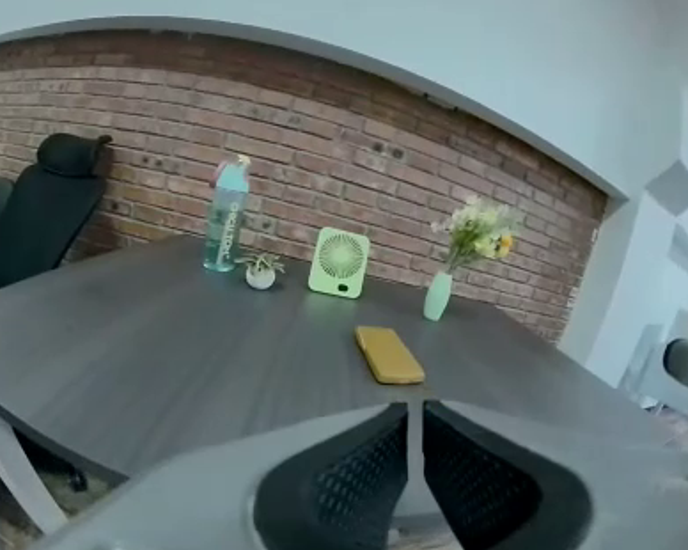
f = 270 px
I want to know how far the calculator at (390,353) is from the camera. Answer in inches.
Seen from the camera, the calculator at (390,353) lies at a depth of 16.3 inches.
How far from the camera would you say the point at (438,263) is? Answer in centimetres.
The estimated depth of the point at (438,263) from the camera is 94.7 centimetres.
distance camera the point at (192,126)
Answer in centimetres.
The camera sees the point at (192,126) at a depth of 82.7 centimetres.
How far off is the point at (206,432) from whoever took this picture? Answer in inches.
The distance between the lens and the point at (206,432) is 9.2 inches.
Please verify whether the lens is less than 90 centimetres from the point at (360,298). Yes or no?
Yes
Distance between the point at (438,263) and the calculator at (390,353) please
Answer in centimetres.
The Euclidean distance from the point at (438,263) to the calculator at (390,353) measures 62.5 centimetres.
